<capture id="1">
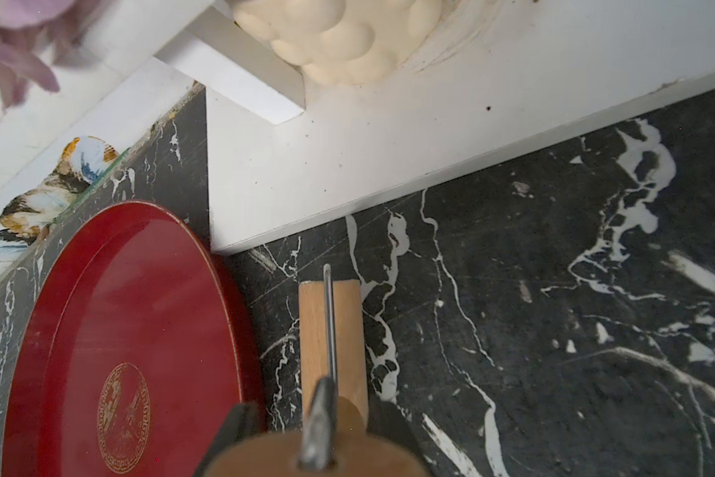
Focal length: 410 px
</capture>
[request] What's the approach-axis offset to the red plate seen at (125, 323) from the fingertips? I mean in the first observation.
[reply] around 20 centimeters
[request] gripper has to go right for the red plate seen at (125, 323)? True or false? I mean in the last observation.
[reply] false
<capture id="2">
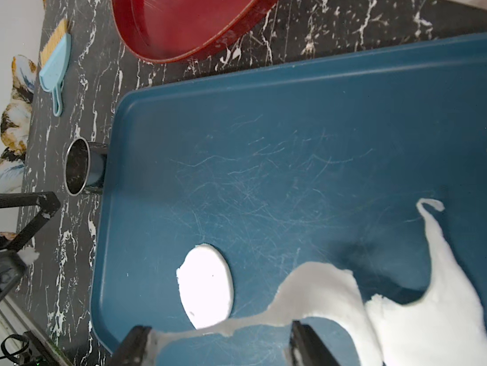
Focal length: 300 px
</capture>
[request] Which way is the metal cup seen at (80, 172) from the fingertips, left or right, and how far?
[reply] left by 19 centimeters
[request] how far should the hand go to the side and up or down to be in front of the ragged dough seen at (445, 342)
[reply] right by 11 centimeters and down by 5 centimeters
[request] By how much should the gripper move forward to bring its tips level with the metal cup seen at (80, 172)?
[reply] around 29 centimeters
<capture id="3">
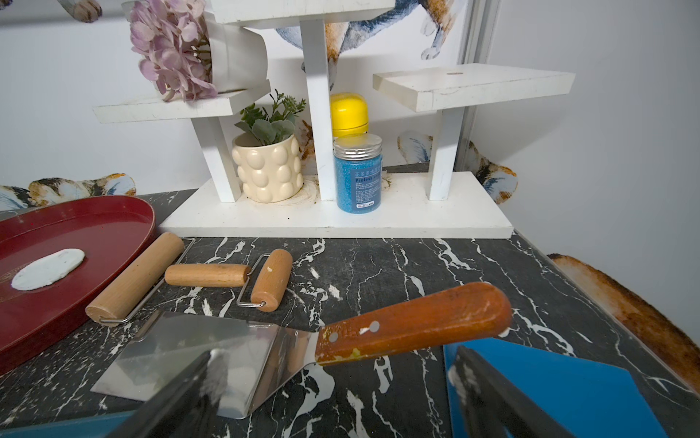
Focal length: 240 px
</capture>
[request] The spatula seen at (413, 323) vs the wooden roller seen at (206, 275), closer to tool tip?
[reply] the spatula
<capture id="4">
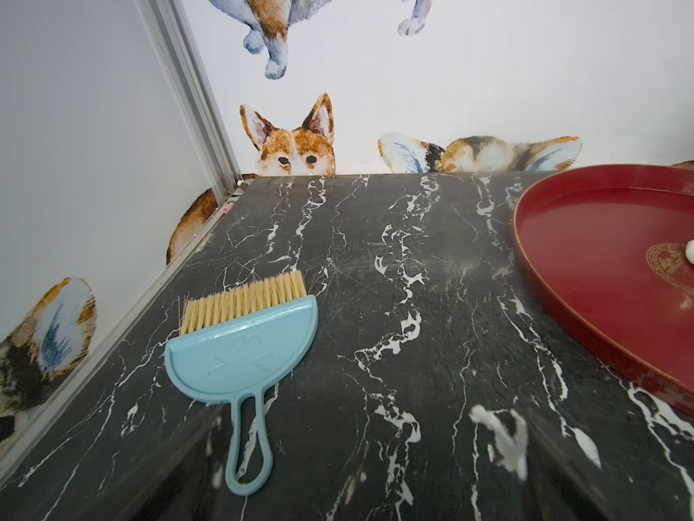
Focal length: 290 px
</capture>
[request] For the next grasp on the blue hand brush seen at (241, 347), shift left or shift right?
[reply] left
